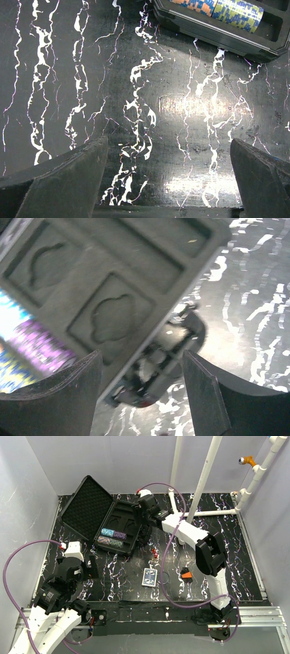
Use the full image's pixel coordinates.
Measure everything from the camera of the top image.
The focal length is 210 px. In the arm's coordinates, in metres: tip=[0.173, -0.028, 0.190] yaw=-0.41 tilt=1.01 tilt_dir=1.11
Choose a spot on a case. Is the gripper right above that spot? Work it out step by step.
Case: at (221, 33)
Going straight down, the gripper lands at: (160, 143)
Offset right in the picture ≈ 0.085 m
Offset up in the picture ≈ 0.157 m
Picture right, in the arm's axes = (cos(yaw), sin(yaw)) = (cos(-0.41), sin(-0.41)) = (0.917, -0.399)
Picture up, in the arm's axes = (-sin(yaw), cos(yaw)) = (0.399, 0.917)
Move = offset right × picture right + offset up × picture up = 0.085 × (0.917, -0.399) + 0.157 × (0.399, 0.917) = (0.141, 0.110) m
New position = tip + move = (0.173, -0.028) + (0.141, 0.110) = (0.314, 0.082) m
Length of the move = √(0.141² + 0.110²) = 0.179 m
Lined up (within 0.02 m)? 0.179 ≥ 0.02, so no
